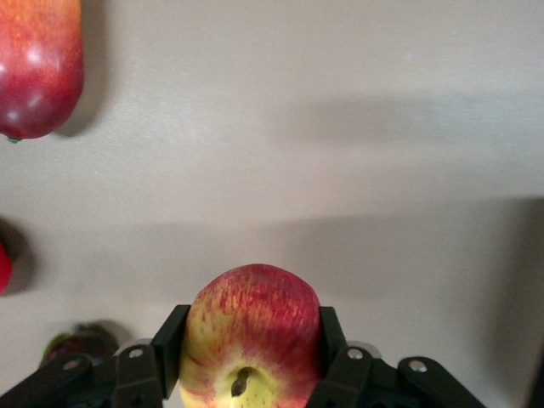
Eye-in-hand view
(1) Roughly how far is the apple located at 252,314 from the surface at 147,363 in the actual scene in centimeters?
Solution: 3.9cm
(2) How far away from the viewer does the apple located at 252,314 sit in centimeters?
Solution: 12.3cm
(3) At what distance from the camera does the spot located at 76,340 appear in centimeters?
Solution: 26.0cm
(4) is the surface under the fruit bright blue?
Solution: No, the surface is a pale greyish white.
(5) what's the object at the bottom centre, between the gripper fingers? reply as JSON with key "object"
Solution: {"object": "apple"}
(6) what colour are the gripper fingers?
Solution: The gripper fingers are black.
